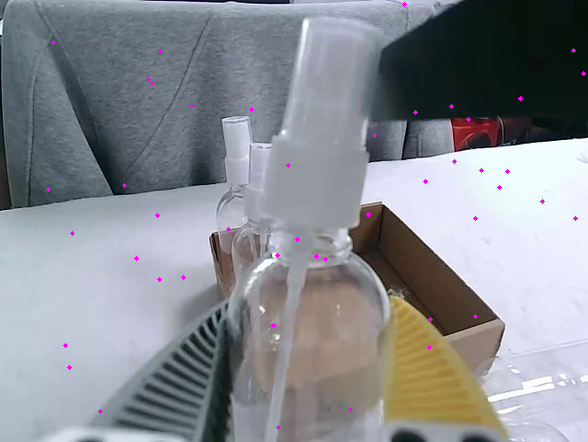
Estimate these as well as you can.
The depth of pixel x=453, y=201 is 456 millimeters.
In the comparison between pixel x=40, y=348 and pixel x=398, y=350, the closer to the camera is pixel x=398, y=350.
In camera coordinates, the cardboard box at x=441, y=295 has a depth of 301 millimeters.
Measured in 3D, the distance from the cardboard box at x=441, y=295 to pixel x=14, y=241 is 391 millimeters.
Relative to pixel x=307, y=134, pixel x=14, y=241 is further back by 314 millimeters.
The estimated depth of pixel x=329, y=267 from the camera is 99 millimeters.
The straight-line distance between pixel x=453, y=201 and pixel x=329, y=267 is 394 millimeters.
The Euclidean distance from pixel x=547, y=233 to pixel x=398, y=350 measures 383 millimeters.
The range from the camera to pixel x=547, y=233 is 409 millimeters.
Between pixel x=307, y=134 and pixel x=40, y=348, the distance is 303 millimeters.
